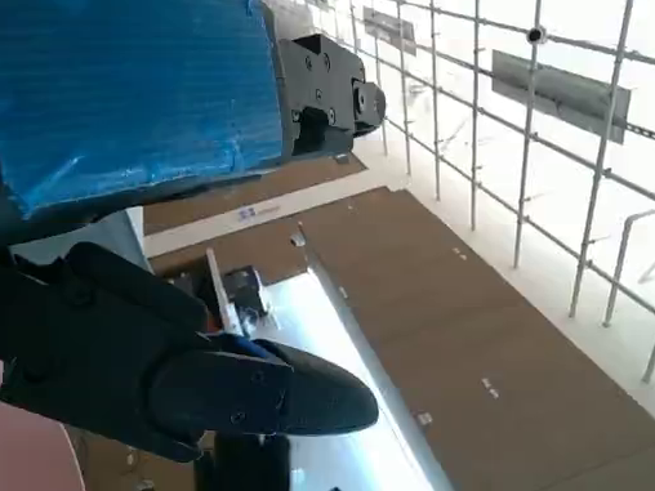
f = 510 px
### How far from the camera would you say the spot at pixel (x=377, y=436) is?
2355 mm

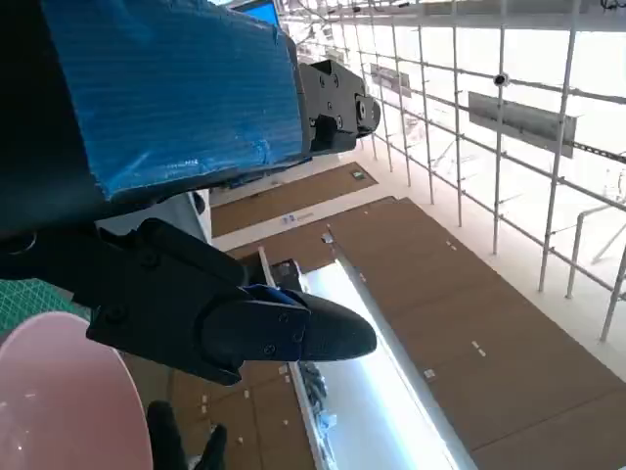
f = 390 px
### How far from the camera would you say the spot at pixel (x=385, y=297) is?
2769 mm

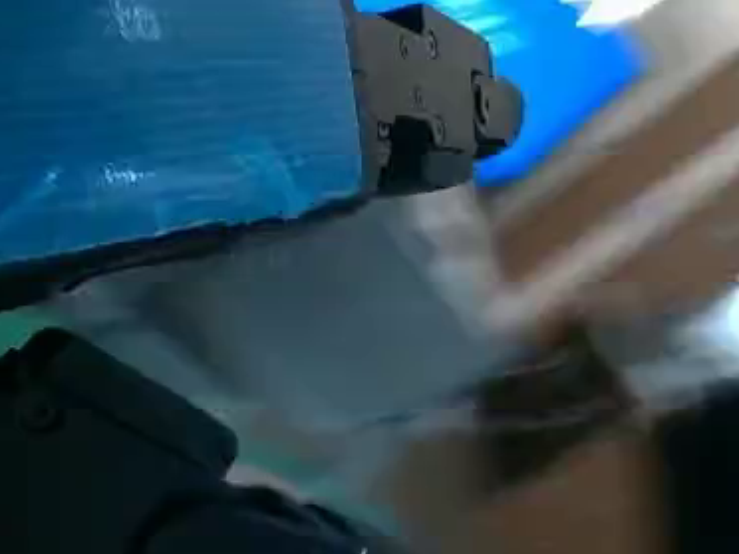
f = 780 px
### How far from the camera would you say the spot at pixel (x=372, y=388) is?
1307 mm

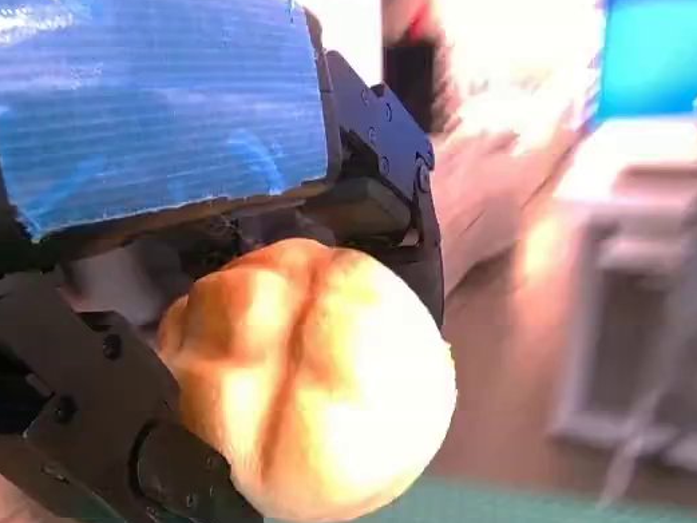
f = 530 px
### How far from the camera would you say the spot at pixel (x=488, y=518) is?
321 mm

